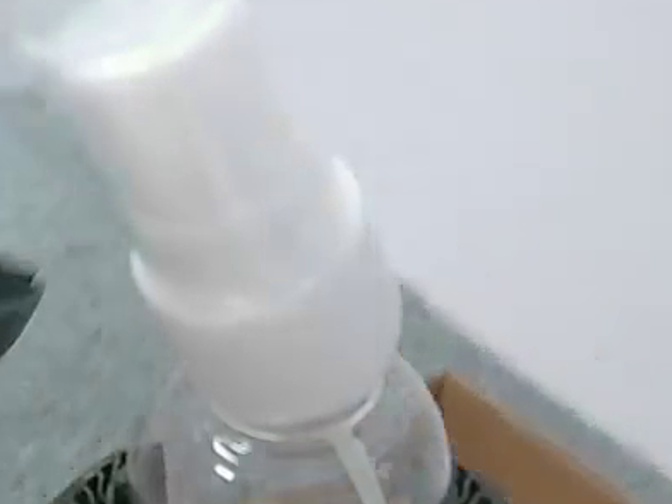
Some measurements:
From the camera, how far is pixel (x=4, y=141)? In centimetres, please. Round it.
About 63 centimetres
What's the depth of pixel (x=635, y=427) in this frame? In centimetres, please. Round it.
About 56 centimetres
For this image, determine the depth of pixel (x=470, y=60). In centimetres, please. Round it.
About 60 centimetres
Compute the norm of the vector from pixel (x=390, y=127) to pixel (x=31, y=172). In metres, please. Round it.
About 0.29 metres
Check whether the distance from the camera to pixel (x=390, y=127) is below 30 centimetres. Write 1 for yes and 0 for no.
0
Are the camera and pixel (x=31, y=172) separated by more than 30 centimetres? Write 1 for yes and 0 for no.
1
